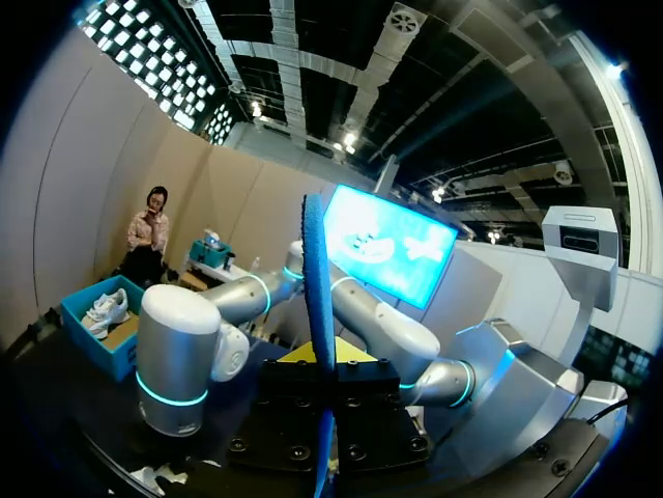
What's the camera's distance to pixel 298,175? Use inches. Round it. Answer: About 90in.
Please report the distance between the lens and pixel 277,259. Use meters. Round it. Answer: The depth is 2.33m.
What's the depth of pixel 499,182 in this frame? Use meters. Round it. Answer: Estimated at 4.49m.
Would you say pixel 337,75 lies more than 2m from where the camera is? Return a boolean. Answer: True
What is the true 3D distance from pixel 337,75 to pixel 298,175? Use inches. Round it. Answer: Estimated: 125in.
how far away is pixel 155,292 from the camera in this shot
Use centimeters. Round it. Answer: I'd estimate 17cm.
